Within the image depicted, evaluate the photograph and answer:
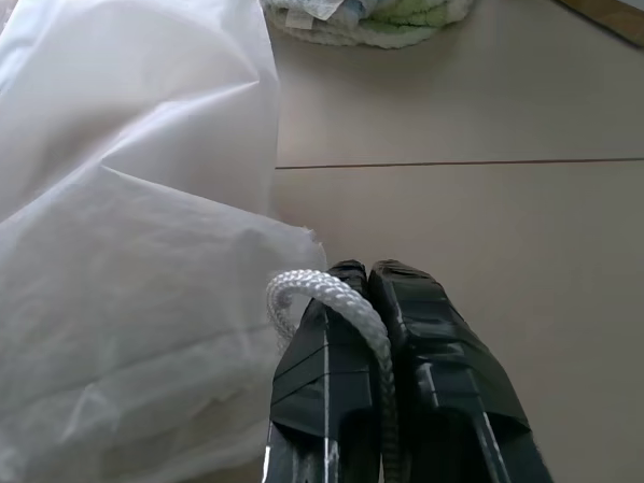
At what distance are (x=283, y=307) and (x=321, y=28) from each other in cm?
25.8

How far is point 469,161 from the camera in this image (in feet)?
0.71

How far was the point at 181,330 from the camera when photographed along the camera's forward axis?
10.3 centimetres

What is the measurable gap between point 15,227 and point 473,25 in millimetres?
302

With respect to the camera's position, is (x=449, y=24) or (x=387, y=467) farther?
(x=449, y=24)

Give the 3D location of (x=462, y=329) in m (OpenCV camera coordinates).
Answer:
(0.021, 0.013, 0.064)

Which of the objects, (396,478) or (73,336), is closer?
(396,478)

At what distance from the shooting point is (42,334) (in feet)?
0.32

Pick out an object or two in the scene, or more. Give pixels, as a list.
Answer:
- white cord (341, 290)

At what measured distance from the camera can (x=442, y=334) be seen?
62 mm

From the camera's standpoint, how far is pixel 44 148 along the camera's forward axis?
15.2 centimetres

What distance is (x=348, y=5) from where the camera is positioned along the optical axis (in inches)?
9.97

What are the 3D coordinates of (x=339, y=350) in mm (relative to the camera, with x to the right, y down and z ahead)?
(3, 15, 60)

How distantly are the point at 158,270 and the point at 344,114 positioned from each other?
17.9 cm

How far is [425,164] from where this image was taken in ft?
0.72

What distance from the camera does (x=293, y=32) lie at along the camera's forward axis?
11.72 inches

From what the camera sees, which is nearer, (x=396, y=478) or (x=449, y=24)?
(x=396, y=478)
